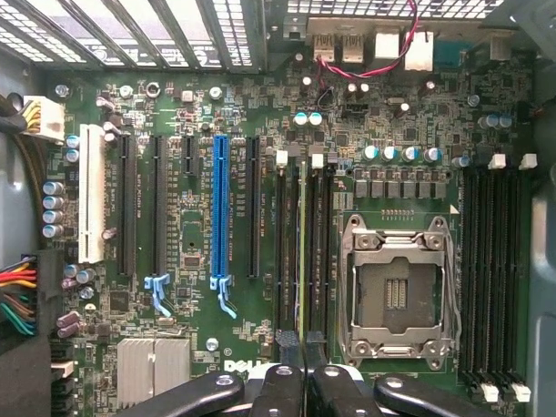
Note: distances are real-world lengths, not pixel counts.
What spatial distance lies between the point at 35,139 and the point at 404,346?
0.897 ft

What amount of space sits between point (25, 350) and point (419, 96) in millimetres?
283

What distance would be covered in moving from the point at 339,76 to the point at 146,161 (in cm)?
14.0

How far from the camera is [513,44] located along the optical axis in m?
0.226

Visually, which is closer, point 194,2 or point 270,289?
point 194,2

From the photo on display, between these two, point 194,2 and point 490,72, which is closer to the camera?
point 194,2

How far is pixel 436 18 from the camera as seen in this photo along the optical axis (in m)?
0.202

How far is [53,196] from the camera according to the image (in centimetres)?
23.4

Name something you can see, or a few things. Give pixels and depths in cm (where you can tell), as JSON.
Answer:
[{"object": "ram", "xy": [302, 240]}, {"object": "processor socket", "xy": [399, 291], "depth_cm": 23.9}]

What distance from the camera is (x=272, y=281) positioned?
24.0cm

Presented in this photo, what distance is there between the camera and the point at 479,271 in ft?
0.780

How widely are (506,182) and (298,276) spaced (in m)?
0.153

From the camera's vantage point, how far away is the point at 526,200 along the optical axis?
241 mm

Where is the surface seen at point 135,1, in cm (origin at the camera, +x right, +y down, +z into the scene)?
(-6.3, -9.1, 15.6)

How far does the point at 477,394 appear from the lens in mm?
223

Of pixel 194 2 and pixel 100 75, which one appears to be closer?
pixel 194 2

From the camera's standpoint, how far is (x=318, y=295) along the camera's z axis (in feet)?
0.779

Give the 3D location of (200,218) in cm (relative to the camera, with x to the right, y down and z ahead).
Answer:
(-5.1, 0.7, 23.9)
